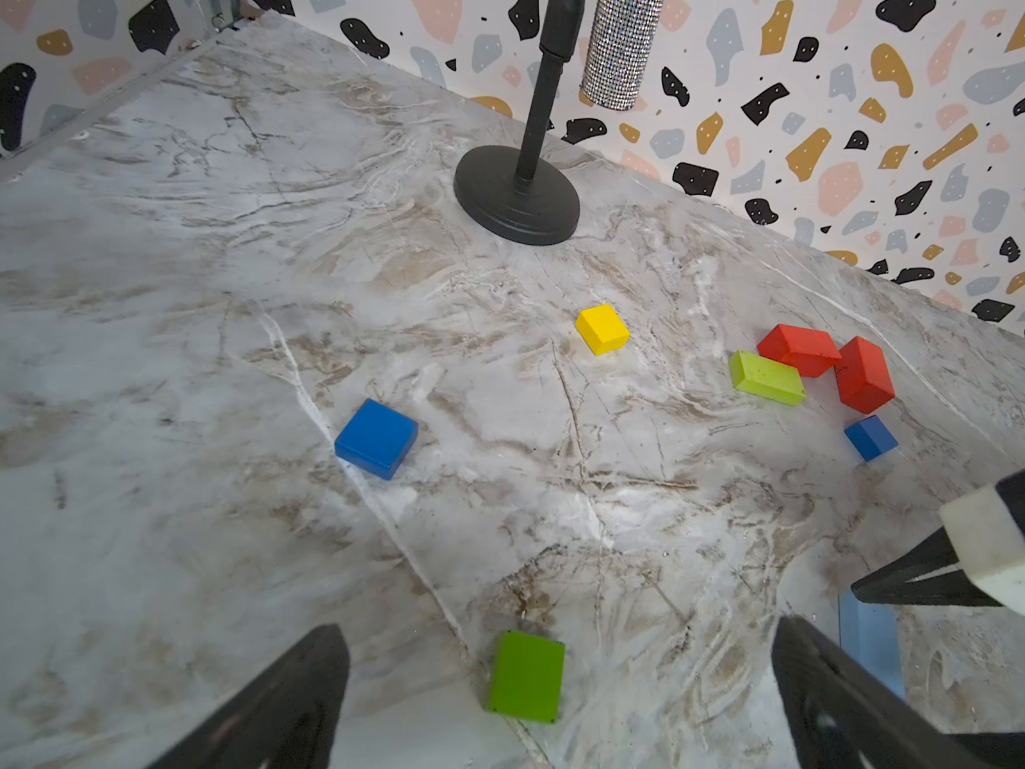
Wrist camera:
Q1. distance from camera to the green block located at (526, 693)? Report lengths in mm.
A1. I'd say 186 mm.

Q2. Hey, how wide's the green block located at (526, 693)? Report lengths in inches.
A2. I'd estimate 1.2 in.

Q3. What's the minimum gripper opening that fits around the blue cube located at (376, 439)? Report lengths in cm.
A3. Approximately 3.3 cm.

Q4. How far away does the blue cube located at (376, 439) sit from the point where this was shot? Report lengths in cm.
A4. Roughly 22.2 cm.

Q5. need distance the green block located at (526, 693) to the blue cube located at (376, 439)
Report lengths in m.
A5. About 0.132 m, straight-line.

